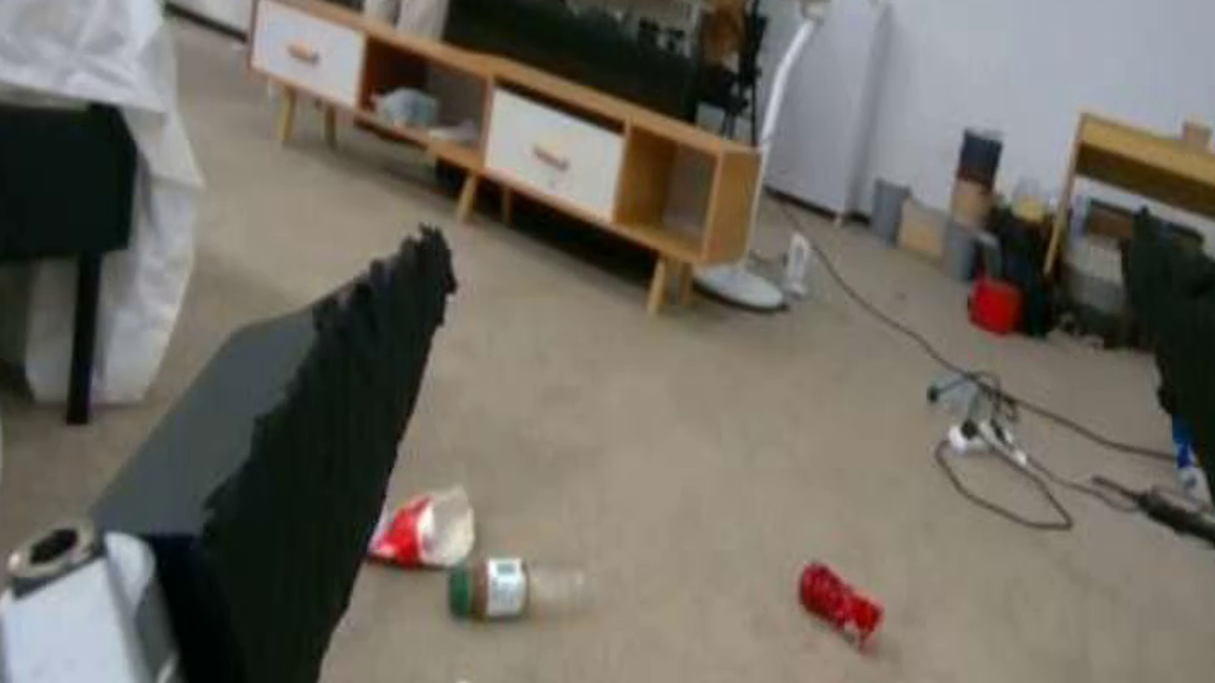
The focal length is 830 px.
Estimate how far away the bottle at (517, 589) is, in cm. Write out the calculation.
Real size: about 18.1 cm
Endpoints: (449, 589), (584, 589)
Apparent size = 584 - 449 = 135 px
Depth = focal length * real size / apparent size = 830 * 18.1 / 135 = 111.3 cm
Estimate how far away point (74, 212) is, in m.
1.065
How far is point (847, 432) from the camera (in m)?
1.980
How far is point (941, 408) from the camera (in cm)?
235.4
